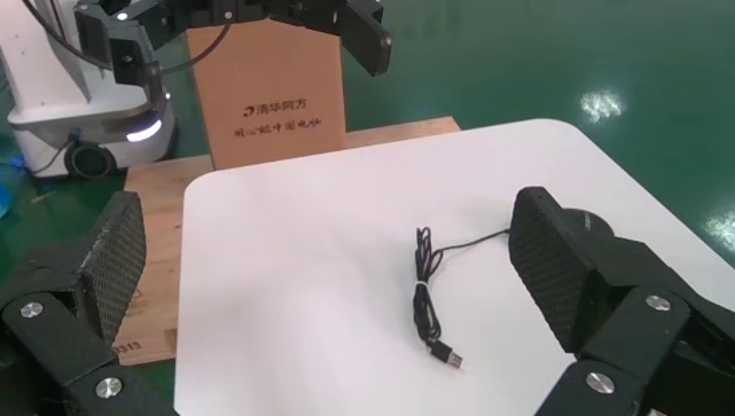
pixel (651, 94) depth (from camera) = 2.3 m
pixel (391, 240) or the tall brown carton located at (273, 102) farther away = the tall brown carton located at (273, 102)
pixel (577, 91) distance from lens = 2.3 m
Euclidean distance pixel (577, 91) to the tall brown carton located at (273, 102) = 1.3 m
measured depth of pixel (512, 157) = 0.8 m
range delta pixel (628, 43) minus pixel (505, 337) = 2.0 m
distance from pixel (512, 157) to pixel (651, 94) = 1.7 m
pixel (450, 74) depth estimate = 2.4 m
